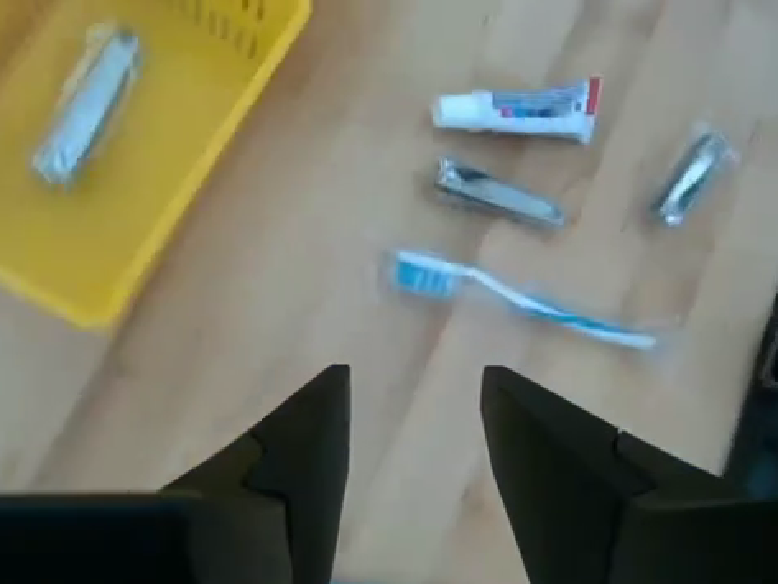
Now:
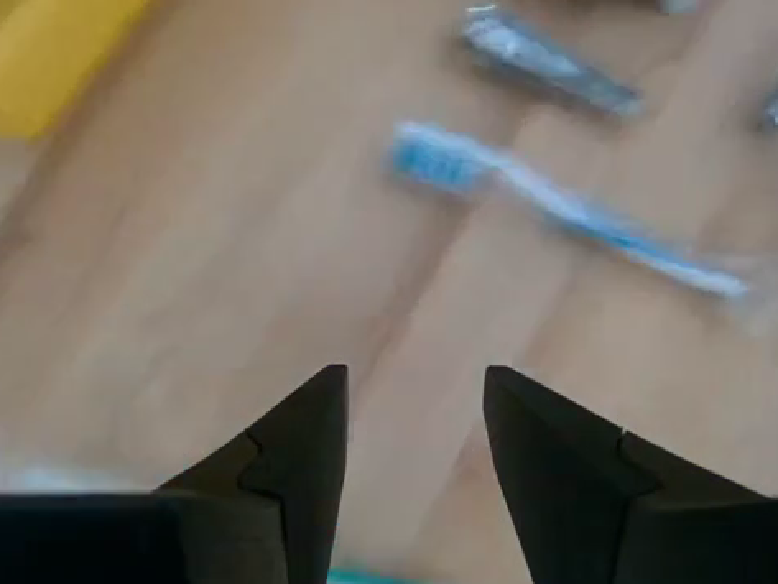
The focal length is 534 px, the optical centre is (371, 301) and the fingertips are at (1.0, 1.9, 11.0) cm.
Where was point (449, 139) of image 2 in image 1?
[431, 256]
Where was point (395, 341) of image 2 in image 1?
[403, 415]
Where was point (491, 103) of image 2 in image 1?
[457, 227]
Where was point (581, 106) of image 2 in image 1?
[523, 221]
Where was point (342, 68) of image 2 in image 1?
[346, 212]
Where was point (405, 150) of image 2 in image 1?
[400, 269]
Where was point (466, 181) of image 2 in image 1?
[448, 289]
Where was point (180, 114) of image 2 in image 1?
[231, 264]
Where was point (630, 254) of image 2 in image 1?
[571, 328]
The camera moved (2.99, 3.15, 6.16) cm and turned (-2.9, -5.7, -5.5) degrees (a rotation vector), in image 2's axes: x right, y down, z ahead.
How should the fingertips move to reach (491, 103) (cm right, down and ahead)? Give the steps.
Match in image 1: (457, 227)
Lens distortion: small
Without the rotation = (457, 227) rotated by (2.9, 5.7, 5.5) degrees = (522, 209)
Shift in y = 209 - 103 = 106 px
Pixels from centre = 209 - 301 = -92 px
Depth = (focal length * move down - pixels from centre * move ahead) / shift = (534 * 3.15 - (-92) * 6.16) / 106 = (1682.1 - (-566.72)) / 106 = 2248.82 / 106 = 21.2 cm
Right of the camera = (x - centre x) * depth / focal length = (491 - 371) * 21.2 / 534 = 4.8 cm
Down from the camera = (y - centre y) * depth / focal length = (103 - 301) * 21.2 / 534 = -7.9 cm
From the fingertips = (right, down, depth) - fingertips = (4.8, -7.9, 21.2) - (1.0, 1.9, 11.0) = (3.8, -9.8, 10.2) cm
Would closing now pinch that exact spot? no
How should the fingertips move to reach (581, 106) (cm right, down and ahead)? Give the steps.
Match in image 1: (523, 221)
Lens distortion: small
Without the rotation = (523, 221) rotated by (2.9, 5.7, 5.5) degrees = (593, 208)
Shift in y = 208 - 106 = 102 px
Pixels from centre = 208 - 301 = -93 px
Depth = (focal length * move down - pixels from centre * move ahead) / shift = (534 * 3.15 - (-93) * 6.16) / 102 = (1682.1 - (-572.88)) / 102 = 2254.98 / 102 = 22.1 cm
Right of the camera ~ 8.8 cm
Down from the camera ~ -8.2 cm
From the fingertips = (right, down, depth) - fingertips = (8.8, -8.2, 22.1) - (1.0, 1.9, 11.0) = (7.8, -10.1, 11.1) cm
Would closing now pinch that exact spot? no
